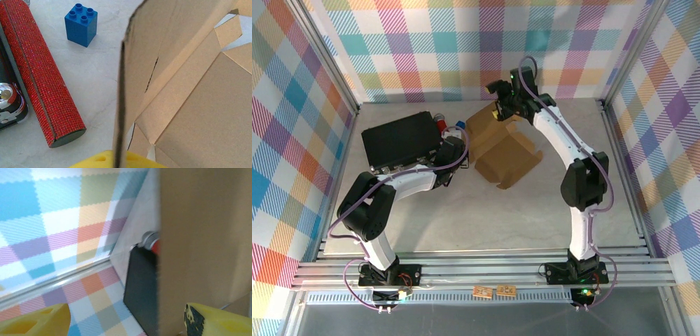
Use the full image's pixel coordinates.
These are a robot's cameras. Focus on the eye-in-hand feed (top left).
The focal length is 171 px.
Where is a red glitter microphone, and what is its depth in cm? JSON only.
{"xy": [42, 77], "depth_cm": 17.0}
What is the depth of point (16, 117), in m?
0.160
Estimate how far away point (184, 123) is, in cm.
20.4
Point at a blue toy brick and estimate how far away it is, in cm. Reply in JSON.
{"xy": [80, 23], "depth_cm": 21.1}
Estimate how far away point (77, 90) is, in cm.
21.2
